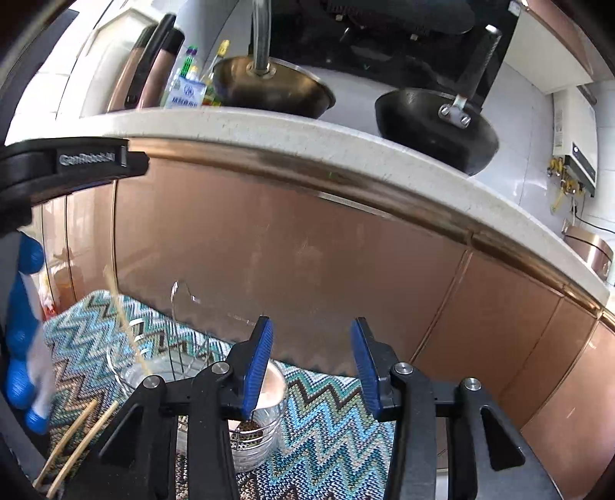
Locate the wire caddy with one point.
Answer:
(169,369)

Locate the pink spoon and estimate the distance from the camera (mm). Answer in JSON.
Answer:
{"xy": [271, 389], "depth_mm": 152}

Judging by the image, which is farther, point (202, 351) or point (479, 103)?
point (479, 103)

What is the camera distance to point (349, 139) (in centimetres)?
23.8

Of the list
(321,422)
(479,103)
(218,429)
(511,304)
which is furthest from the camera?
(479,103)

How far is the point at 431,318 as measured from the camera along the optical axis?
30.2 cm

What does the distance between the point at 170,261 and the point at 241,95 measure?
1.305ft

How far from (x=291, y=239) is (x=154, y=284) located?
26.5 cm

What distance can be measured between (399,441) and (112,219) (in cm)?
49.6

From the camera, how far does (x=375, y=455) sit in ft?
0.676

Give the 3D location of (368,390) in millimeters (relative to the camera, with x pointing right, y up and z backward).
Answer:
(21, -48, -79)

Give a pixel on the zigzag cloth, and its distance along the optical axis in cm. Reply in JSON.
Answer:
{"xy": [326, 423], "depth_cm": 24.8}

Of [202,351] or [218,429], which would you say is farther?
[202,351]

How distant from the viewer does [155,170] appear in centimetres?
28.1

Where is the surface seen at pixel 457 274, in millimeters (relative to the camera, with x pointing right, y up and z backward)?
(195, -16, -278)

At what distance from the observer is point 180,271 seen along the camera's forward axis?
328 millimetres

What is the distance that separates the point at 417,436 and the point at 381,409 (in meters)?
0.018

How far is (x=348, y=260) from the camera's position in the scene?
0.953 feet

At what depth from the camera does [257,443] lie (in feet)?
0.468

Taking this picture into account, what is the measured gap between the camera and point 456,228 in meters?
0.260
